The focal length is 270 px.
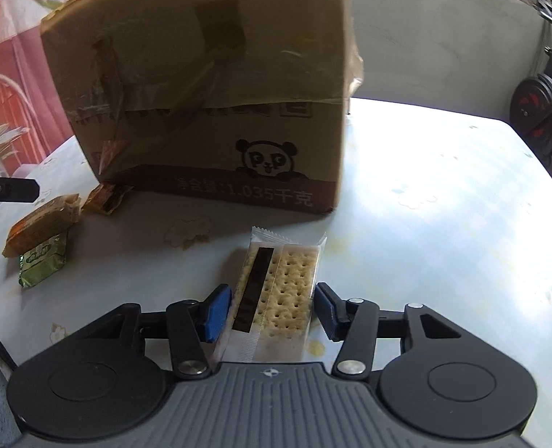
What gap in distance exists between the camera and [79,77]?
176 mm

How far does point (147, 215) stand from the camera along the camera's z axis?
0.791 feet

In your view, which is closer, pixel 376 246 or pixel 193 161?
pixel 376 246

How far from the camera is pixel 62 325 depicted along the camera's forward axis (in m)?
0.159

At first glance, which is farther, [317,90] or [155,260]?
[155,260]

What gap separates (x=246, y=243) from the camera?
0.207 meters

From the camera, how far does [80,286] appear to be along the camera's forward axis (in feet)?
0.612

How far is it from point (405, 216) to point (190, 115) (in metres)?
0.186

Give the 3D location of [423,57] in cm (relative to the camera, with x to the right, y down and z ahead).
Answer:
(80.8, -90.5, 111.2)

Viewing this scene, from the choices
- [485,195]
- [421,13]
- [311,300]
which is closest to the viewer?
[311,300]

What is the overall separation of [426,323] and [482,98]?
1808mm

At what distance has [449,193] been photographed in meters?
0.225

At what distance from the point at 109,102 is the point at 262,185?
0.159 m

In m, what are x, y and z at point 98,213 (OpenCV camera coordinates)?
(-0.196, -0.012, 0.254)

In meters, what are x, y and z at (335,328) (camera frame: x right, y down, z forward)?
(0.022, 0.039, 0.095)

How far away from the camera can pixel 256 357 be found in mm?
108

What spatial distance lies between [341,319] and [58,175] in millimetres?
474

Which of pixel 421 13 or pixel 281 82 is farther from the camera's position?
pixel 421 13

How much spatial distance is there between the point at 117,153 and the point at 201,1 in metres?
0.127

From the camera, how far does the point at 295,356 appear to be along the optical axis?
10.9 centimetres

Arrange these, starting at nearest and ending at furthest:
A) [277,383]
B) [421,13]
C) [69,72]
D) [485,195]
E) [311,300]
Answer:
[277,383] < [311,300] < [69,72] < [485,195] < [421,13]

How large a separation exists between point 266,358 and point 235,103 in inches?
5.88

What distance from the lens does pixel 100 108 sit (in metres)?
0.198
